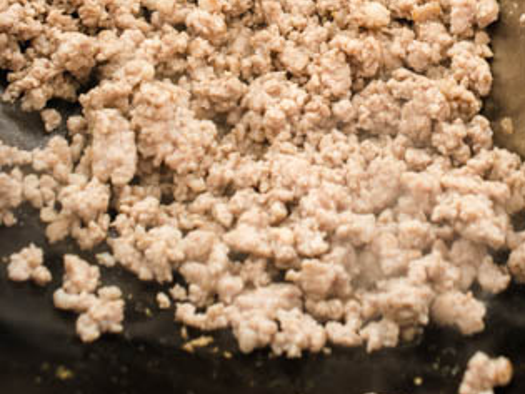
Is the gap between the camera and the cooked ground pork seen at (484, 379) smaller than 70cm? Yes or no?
Yes

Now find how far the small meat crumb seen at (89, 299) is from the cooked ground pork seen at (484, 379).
10cm

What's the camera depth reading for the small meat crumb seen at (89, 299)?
37cm

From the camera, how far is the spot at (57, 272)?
38cm

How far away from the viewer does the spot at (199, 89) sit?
41cm

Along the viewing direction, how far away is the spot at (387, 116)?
41cm

